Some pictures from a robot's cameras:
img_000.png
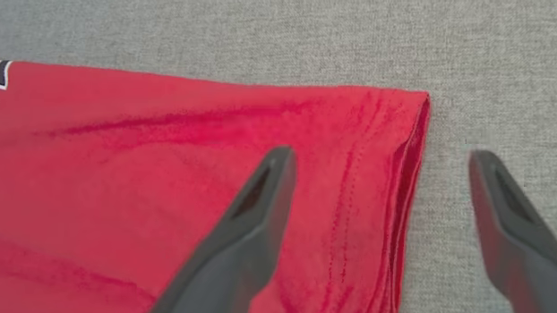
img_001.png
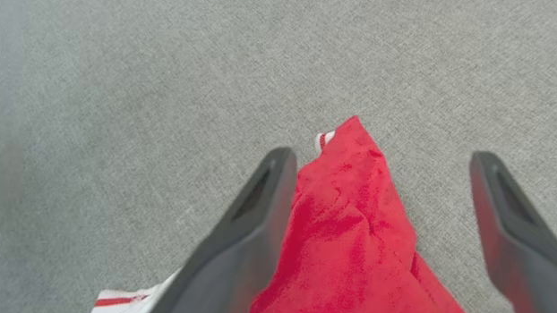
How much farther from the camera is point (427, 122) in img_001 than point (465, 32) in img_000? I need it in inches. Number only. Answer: 2.7
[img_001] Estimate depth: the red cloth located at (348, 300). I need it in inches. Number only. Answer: 7.0
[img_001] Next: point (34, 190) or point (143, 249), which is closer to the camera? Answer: point (143, 249)
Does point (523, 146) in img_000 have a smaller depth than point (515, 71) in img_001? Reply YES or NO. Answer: YES
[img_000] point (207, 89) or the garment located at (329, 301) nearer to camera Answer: garment located at (329, 301)
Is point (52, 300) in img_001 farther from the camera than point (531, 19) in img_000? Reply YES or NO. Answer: YES
